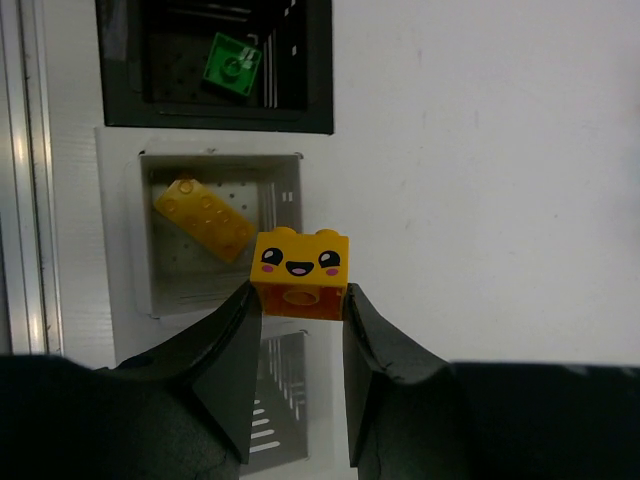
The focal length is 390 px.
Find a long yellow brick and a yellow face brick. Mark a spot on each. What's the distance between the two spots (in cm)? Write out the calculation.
Long yellow brick: pixel (205, 218), depth ≈ 26.1 cm
Yellow face brick: pixel (300, 270), depth ≈ 12.9 cm
Difference across the image ≈ 7.4 cm
Depth difference = 26.1 - 12.9 = 13.2 cm
Distance = √(difference across the image² + depth difference²) = √(7.4² + 13.2²) = 15.1 cm
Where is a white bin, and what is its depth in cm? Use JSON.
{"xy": [190, 275], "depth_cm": 27.3}
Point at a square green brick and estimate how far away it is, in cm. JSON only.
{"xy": [232, 65], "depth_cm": 26.4}
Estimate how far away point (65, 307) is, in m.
0.275
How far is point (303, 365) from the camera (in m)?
0.209
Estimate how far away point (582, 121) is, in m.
0.453
